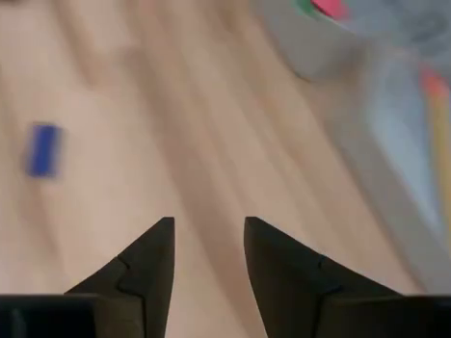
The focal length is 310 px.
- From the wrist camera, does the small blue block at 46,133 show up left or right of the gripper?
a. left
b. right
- a.
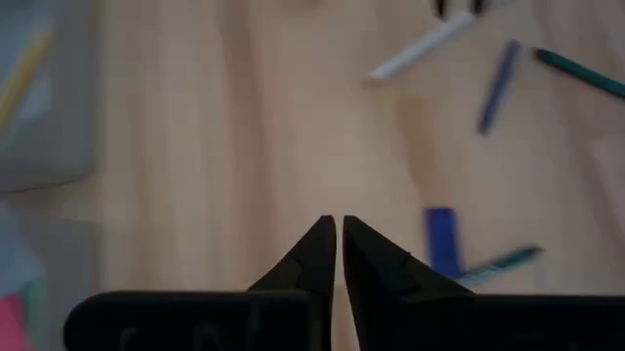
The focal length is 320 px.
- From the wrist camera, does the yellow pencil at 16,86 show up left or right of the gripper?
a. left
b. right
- a.
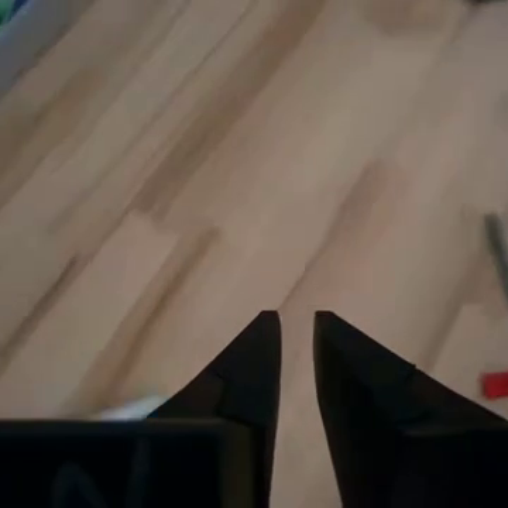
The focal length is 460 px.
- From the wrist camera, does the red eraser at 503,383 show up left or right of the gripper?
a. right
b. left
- a.
